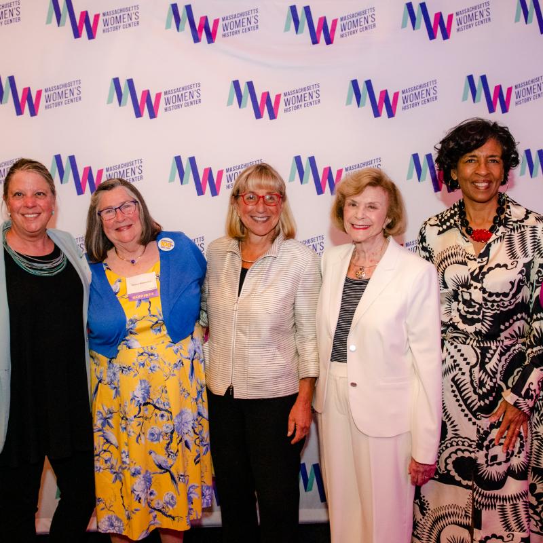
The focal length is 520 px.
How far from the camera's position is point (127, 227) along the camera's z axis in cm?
228

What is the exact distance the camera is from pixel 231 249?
231 cm

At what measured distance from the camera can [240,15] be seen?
301 centimetres

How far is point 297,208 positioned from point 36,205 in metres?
1.49

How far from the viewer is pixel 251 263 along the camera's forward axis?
2.26m

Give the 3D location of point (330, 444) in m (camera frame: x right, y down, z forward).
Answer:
(0.24, 0.69, 2.10)

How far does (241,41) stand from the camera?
301cm

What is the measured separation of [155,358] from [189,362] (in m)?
0.15

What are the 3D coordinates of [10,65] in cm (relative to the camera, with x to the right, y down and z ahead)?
(-153, -121, 307)

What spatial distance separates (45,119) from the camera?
122 inches

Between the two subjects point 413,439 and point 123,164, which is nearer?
point 413,439

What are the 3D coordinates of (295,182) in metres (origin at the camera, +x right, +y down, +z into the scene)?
(0.14, -0.52, 3.09)

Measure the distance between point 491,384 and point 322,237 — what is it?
4.49 feet

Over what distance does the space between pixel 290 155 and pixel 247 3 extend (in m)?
0.90

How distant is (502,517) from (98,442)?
5.67 feet

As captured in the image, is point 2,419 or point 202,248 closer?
point 2,419

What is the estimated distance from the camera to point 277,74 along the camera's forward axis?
9.93 ft

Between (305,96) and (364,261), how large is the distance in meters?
1.35

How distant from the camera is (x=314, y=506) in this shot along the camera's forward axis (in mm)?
3232

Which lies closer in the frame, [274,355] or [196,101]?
[274,355]

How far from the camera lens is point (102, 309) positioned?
2223mm
